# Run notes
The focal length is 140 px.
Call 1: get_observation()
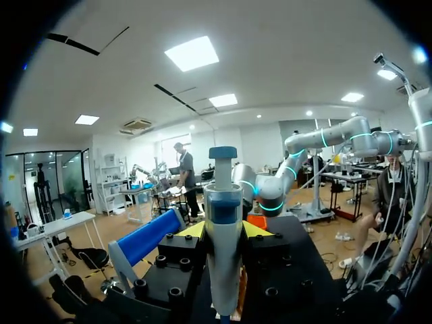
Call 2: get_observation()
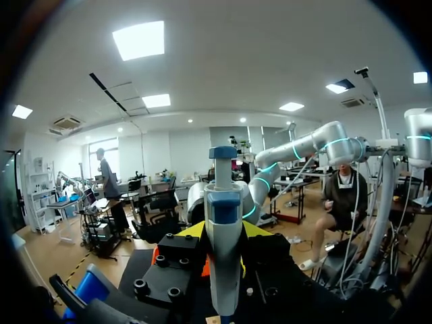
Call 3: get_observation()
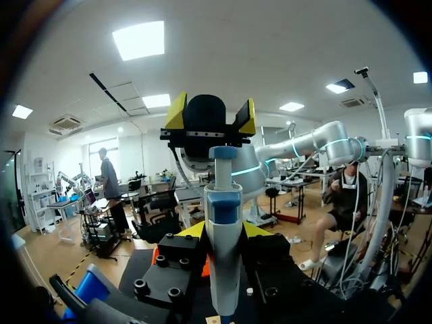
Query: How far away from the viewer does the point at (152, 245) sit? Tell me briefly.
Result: Depth: 1.83 meters.
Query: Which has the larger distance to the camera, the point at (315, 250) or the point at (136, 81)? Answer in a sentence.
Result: The point at (136, 81), it's more distant.
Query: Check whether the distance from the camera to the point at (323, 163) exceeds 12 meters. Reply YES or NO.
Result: NO
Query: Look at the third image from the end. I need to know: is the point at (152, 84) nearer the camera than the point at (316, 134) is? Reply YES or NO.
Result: NO
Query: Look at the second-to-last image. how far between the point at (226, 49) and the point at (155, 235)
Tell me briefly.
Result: About 2.41 meters.
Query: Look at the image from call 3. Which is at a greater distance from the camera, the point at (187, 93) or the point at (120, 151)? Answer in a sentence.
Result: The point at (120, 151) is more distant.
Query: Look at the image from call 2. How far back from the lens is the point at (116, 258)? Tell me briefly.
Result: About 1.31 meters.
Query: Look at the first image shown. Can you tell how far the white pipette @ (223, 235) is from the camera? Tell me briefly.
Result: Roughly 0.09 meters.
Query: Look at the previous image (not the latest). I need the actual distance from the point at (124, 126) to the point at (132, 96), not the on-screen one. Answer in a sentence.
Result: They're about 1.69 meters apart.
